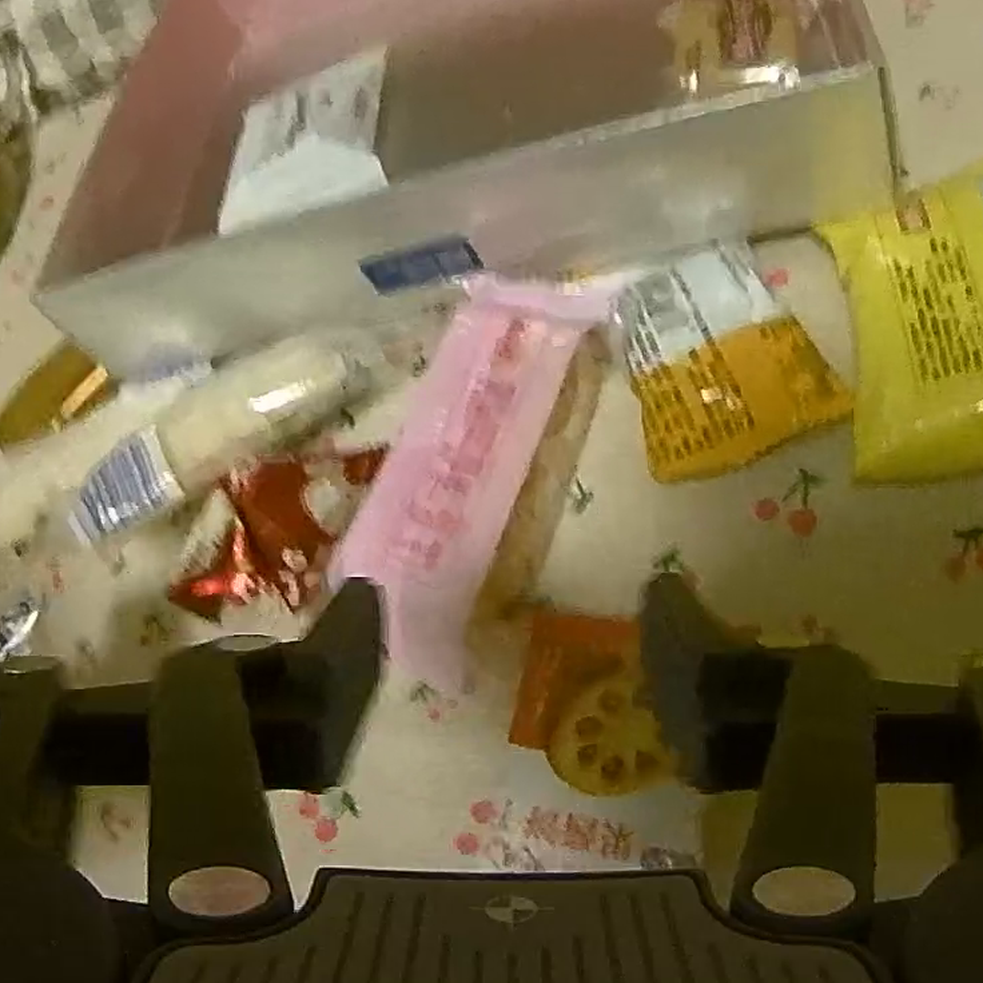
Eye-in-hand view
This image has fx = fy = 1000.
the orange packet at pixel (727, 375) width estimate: 0.043 meters
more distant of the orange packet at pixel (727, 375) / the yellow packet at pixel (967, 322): the orange packet
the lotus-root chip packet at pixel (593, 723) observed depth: 0.194 meters
